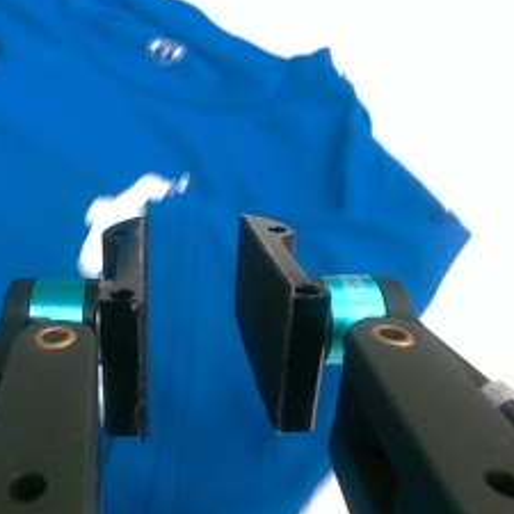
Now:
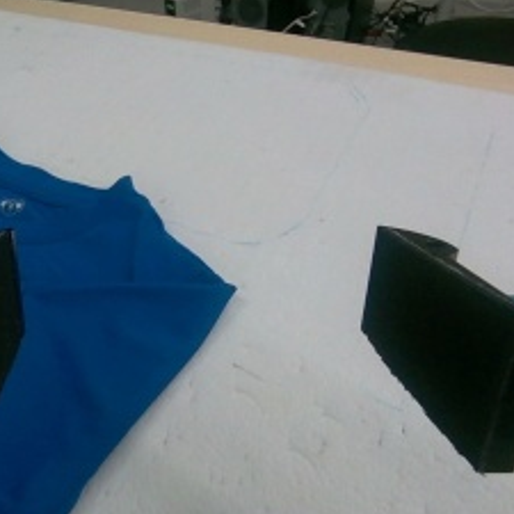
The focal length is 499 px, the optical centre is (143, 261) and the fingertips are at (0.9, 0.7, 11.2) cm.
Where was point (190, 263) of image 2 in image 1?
[414, 190]
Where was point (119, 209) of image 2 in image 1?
[316, 92]
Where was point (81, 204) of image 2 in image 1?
[258, 72]
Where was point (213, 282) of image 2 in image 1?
[443, 223]
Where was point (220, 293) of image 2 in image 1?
[451, 240]
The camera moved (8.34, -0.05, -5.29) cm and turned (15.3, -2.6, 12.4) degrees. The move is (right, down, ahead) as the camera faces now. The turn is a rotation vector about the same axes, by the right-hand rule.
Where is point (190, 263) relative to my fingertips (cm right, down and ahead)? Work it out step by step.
Match in image 1: (414, 190)
Lens distortion: small
With the camera's turn undone = (414, 190) rotated by (-15.3, 2.6, -12.4) degrees = (431, 263)
Parallax in x = 431 - 190 = 241 px
Pixels from centre = 431 - 143 = 288 px
Depth = (focal length * move right - pixels from centre * move ahead) / parallax = (499 * 8.34 - 288 * (-5.29)) / 241 = (4161.66 - (-1523.52)) / 241 = 5685.18 / 241 = 23.6 cm
Right of the camera = (x - centre x) * depth / focal length = (190 - 143) * 23.6 / 499 = 2.2 cm
Down from the camera = (y - centre y) * depth / focal length = (263 - 261) * 23.6 / 499 = 0.1 cm
From the fingertips = (right, down, depth) - fingertips = (2.2, 0.1, 23.6) - (0.9, 0.7, 11.2) = (1.3, -0.6, 12.4) cm
If I closed now, would that point be between the fingertips? no
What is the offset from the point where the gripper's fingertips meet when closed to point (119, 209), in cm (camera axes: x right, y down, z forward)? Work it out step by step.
Match in image 1: (316, 92)
Lens distortion: small
With the camera's turn undone = (316, 92) rotated by (-15.3, 2.6, -12.4) degrees = (306, 195)
Parallax in x = 306 - 119 = 187 px
Pixels from centre = 306 - 143 = 163 px
Depth = (focal length * move right - pixels from centre * move ahead) / parallax = (499 * 8.34 - 163 * (-5.29)) / 187 = (4161.66 - (-862.27)) / 187 = 5023.93 / 187 = 26.9 cm
Right of the camera = (x - centre x) * depth / focal length = (119 - 143) * 26.9 / 499 = -1.3 cm
Down from the camera = (y - centre y) * depth / focal length = (209 - 261) * 26.9 / 499 = -2.8 cm
From the fingertips = (right, down, depth) - fingertips = (-1.3, -2.8, 26.9) - (0.9, 0.7, 11.2) = (-2.2, -3.5, 15.7) cm
If I closed now, would that point be between the fingertips? no
